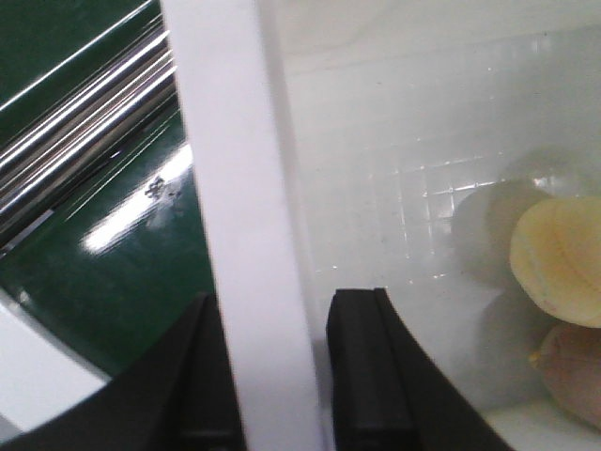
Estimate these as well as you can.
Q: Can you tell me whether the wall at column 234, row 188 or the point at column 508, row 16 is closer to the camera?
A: The wall at column 234, row 188 is nearer the lens.
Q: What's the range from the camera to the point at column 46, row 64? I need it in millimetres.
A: The depth is 411 mm.
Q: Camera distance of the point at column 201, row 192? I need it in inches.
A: Roughly 3.5 in from the viewpoint.
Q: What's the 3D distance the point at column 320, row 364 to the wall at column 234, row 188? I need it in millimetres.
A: Around 37 mm, point to point.
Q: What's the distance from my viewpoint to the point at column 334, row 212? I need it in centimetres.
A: About 31.8 cm.
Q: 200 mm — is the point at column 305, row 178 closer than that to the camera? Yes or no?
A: No.
